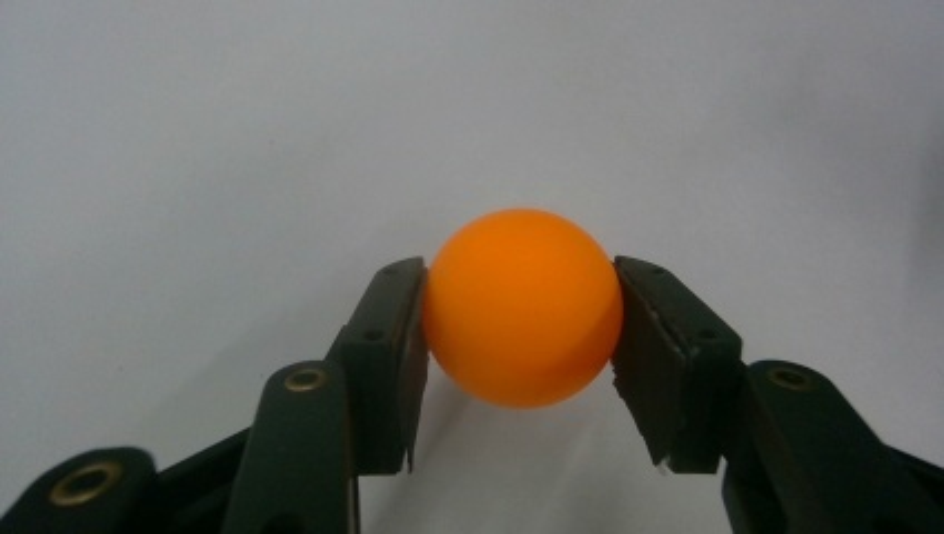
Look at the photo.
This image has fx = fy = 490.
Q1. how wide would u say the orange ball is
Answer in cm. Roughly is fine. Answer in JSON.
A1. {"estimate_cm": 3}

